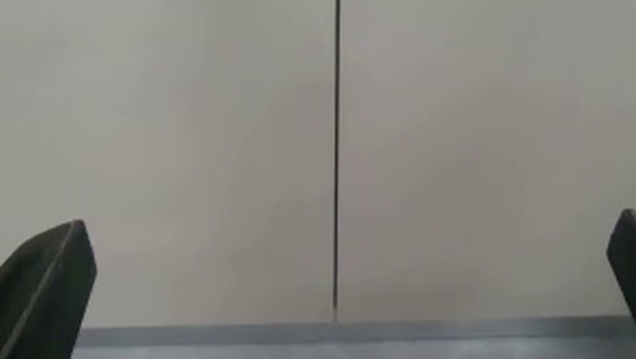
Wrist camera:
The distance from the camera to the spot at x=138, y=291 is 0.667 meters.
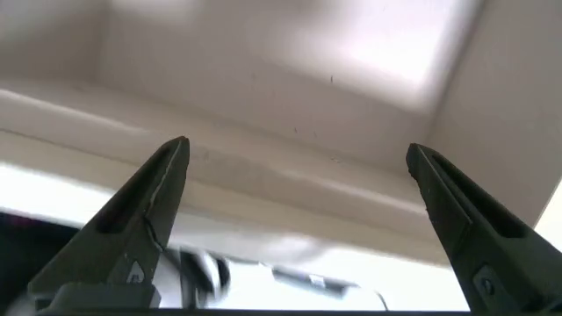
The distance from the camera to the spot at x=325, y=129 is 0.301 meters.
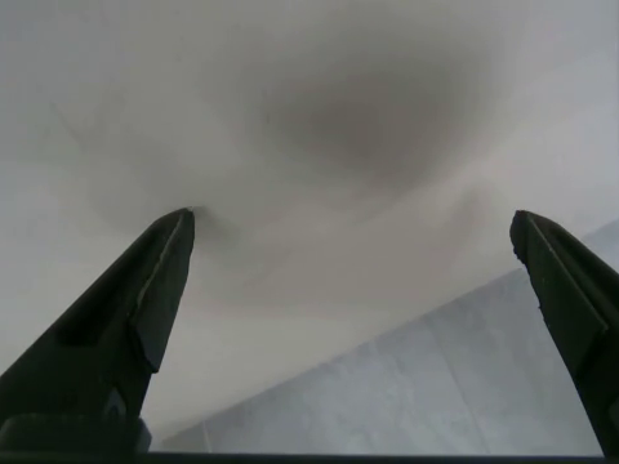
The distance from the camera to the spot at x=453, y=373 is 0.606 meters.
